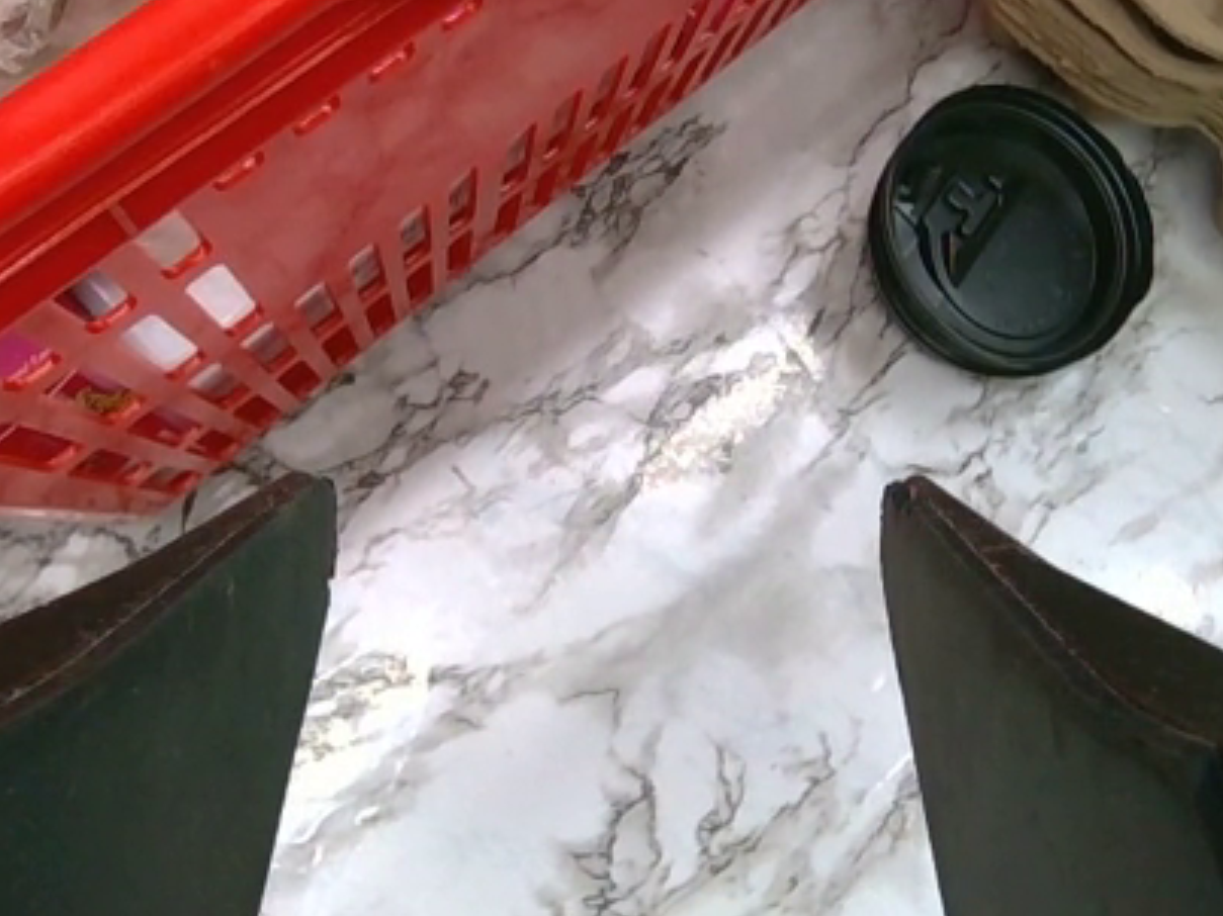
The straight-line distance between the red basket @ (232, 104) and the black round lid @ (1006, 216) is 30 centimetres.
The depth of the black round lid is 39 centimetres.
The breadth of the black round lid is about 9 centimetres.
